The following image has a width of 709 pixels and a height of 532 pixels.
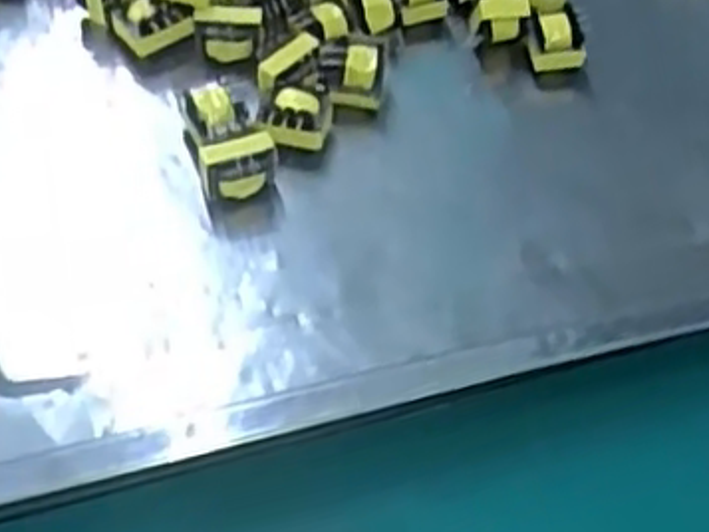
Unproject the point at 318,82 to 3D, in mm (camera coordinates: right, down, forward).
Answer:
(-13, -66, 431)

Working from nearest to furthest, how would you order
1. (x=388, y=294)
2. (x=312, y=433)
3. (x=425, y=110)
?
(x=312, y=433) → (x=388, y=294) → (x=425, y=110)

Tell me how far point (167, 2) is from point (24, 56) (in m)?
0.063

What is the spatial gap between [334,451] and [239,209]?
10.7cm

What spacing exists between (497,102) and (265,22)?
9.2 cm

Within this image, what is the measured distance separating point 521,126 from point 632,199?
2.04 inches

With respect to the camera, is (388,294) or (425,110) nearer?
(388,294)

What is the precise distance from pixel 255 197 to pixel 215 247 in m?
0.024

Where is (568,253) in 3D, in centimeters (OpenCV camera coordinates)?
(7.3, -0.4, 40.9)

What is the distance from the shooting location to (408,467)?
352mm

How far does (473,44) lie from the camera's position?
455mm

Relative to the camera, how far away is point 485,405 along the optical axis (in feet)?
1.154

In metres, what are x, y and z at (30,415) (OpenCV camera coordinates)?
(-0.095, 0.044, 0.366)

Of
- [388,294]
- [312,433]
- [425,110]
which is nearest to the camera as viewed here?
[312,433]

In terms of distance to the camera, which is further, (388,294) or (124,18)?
(124,18)

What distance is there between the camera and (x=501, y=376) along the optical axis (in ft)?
1.161

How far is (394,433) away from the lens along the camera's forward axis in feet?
1.150

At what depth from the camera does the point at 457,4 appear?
46.2cm

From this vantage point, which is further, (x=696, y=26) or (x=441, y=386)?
(x=696, y=26)

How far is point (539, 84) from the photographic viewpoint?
45.8 cm

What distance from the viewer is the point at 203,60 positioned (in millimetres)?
456

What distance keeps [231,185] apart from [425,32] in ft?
0.368

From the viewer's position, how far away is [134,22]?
17.83 inches
